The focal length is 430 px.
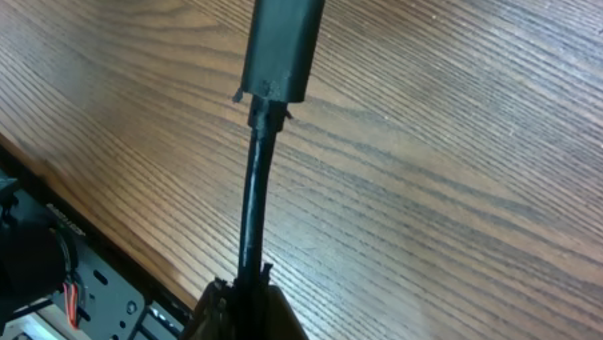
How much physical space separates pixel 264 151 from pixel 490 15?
211mm

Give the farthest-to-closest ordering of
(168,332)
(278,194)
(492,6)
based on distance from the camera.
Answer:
(168,332) → (278,194) → (492,6)

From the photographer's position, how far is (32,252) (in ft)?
0.995

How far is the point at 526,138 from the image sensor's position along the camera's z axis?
0.833 feet

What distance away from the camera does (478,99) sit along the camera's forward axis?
258 mm

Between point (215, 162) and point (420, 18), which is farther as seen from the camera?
point (215, 162)

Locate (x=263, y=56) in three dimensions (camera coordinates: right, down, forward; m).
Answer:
(-0.008, -0.023, 0.085)

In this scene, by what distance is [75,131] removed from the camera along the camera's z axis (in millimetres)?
353

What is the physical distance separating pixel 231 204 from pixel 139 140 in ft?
0.305

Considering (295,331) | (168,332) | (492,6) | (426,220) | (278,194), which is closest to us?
(295,331)

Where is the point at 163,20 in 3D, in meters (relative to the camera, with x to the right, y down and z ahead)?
(-0.104, -0.113, 0.311)

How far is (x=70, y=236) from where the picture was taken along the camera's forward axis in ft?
1.111

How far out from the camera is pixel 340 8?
0.272 m

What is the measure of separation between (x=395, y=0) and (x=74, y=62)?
0.857ft

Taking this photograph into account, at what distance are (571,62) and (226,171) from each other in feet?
0.716

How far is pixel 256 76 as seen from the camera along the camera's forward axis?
86mm

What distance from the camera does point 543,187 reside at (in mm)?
256

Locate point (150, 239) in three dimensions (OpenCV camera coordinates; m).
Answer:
(-0.123, 0.056, 0.344)

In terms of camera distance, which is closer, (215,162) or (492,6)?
(492,6)

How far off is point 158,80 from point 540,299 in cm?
28.9

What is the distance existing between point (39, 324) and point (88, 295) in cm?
146.3

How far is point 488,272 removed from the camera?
271 mm

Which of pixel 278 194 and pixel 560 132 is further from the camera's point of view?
pixel 278 194
